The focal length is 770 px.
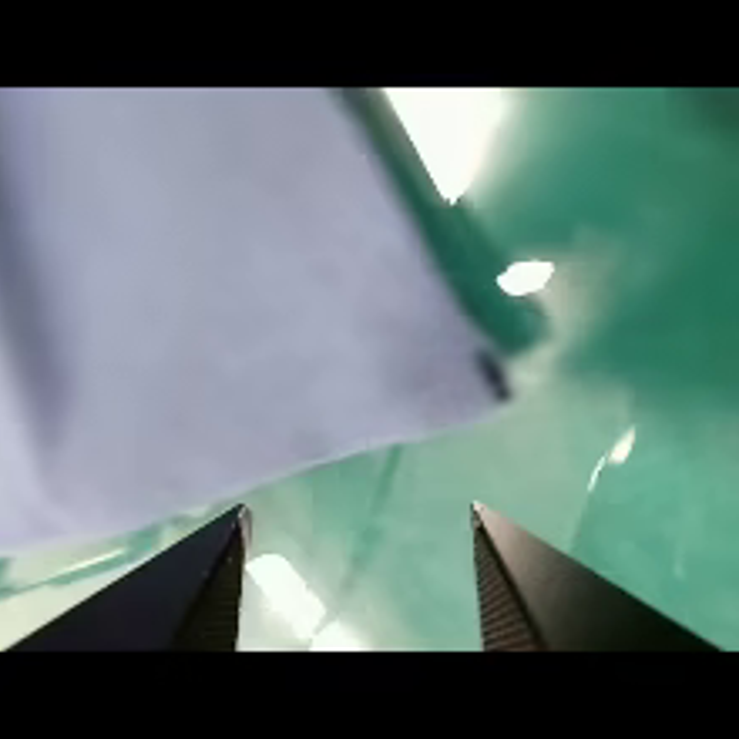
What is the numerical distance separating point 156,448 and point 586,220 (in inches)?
5.77

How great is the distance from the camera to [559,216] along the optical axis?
153mm

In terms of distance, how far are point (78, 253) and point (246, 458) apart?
0.242 ft

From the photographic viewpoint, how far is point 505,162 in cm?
15.1

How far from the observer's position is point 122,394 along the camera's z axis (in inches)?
8.92

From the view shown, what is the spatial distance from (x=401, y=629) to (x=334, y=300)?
0.403 feet

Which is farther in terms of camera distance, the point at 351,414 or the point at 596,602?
the point at 351,414

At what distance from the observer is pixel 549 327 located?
0.17m

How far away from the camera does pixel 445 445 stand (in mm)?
196

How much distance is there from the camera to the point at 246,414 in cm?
21.4

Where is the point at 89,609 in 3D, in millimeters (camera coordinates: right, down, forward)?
(-42, 36, 110)

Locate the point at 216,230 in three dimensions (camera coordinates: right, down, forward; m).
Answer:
(-0.036, -0.033, 0.181)

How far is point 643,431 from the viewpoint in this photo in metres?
0.17

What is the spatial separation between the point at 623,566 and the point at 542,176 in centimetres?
10.5

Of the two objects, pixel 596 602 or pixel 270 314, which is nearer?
pixel 596 602

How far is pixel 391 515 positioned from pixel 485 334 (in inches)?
2.73

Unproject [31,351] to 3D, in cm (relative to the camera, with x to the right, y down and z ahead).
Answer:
(-10.3, -0.6, 22.9)

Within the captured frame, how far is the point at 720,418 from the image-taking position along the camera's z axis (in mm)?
166

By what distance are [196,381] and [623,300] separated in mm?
114

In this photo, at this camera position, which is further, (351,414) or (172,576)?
(351,414)

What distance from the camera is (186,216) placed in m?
0.18
